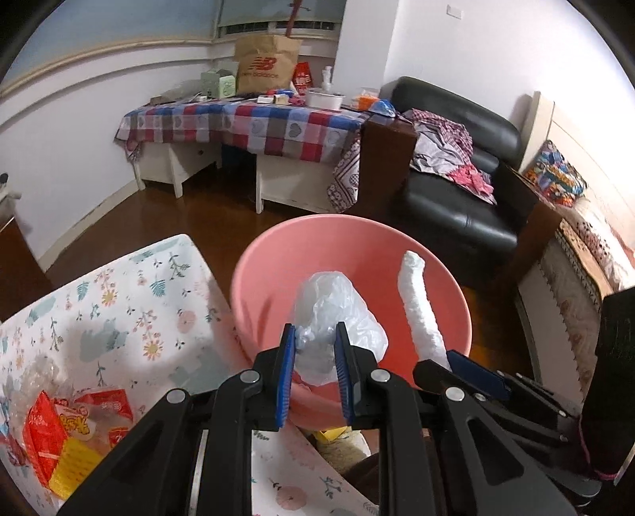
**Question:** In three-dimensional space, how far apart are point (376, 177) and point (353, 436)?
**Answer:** About 792mm.

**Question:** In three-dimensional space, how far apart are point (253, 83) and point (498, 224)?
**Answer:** About 1309mm.

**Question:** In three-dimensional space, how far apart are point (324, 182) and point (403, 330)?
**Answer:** About 783mm.

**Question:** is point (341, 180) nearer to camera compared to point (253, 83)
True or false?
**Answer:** True.

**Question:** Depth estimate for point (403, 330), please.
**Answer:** About 298mm.

